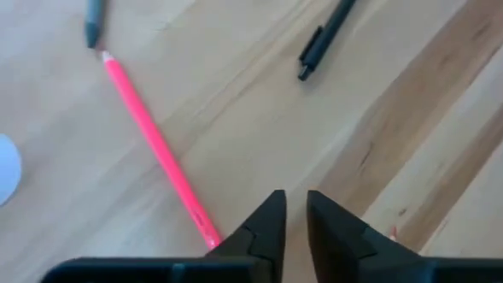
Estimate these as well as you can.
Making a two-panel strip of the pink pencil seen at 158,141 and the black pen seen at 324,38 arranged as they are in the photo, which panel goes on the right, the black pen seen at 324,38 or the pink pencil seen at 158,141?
the black pen
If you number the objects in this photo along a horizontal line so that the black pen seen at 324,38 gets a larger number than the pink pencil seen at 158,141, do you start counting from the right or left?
left
